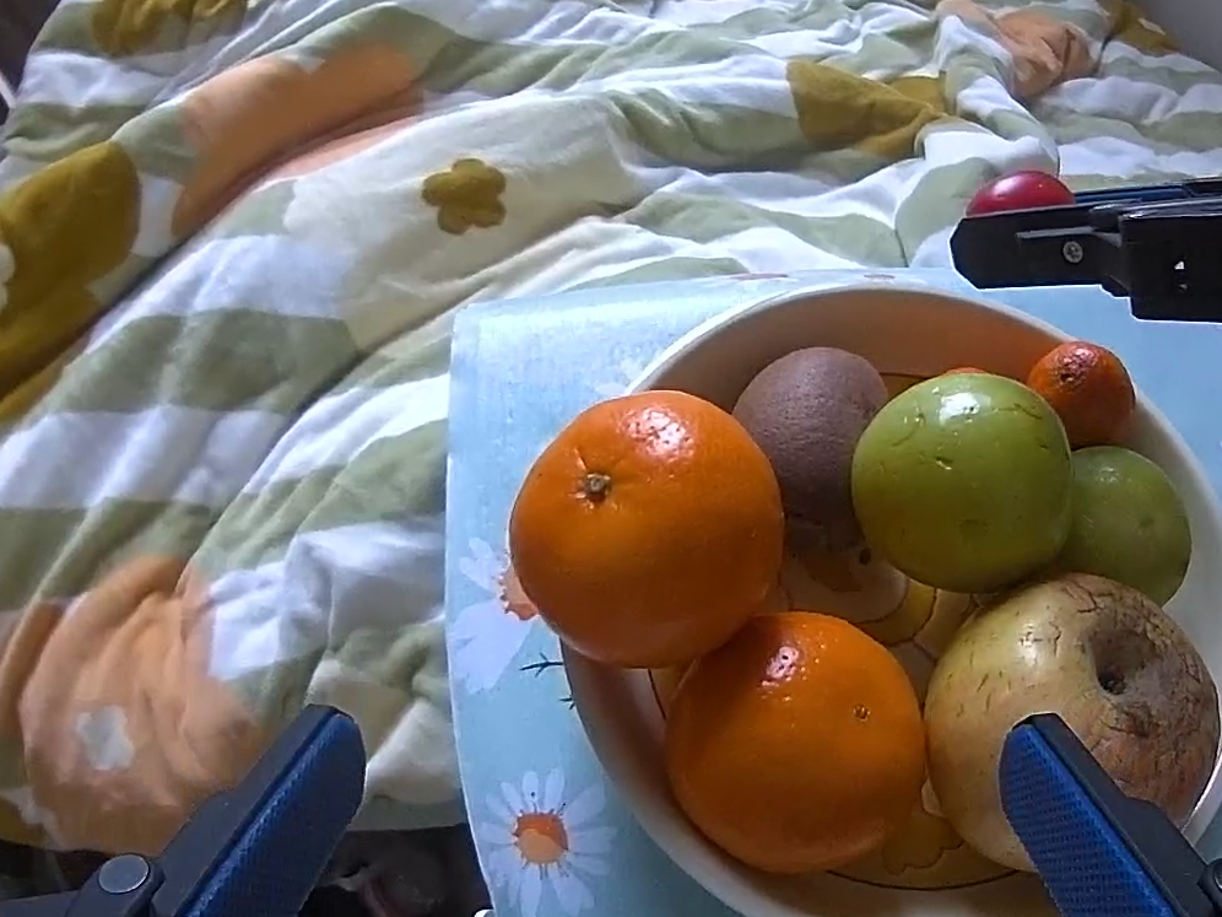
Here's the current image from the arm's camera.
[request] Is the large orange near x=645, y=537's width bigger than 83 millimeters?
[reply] No.
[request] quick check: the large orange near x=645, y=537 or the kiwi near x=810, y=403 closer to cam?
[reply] The large orange, I think.
